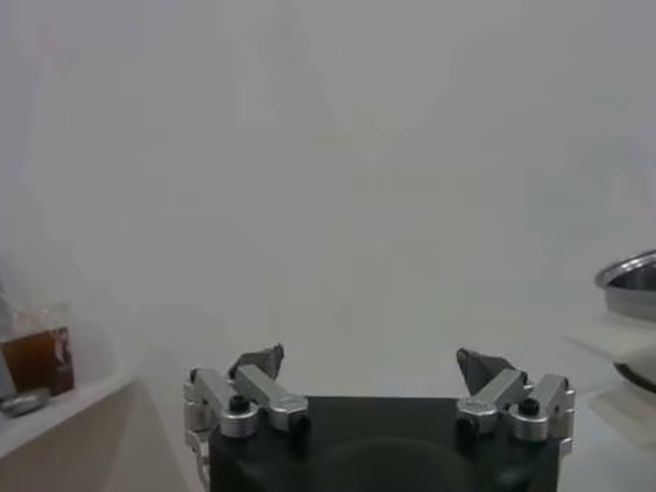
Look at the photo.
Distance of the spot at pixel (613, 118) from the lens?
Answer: ~64.5 centimetres
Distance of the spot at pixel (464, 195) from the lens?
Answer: ~66.0 centimetres
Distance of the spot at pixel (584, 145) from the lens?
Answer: ~64.8 centimetres
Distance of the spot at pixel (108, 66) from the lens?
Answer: ~70.3 centimetres
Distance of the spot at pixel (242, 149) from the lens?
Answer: ~68.6 centimetres
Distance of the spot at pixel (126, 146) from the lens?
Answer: ~70.4 centimetres
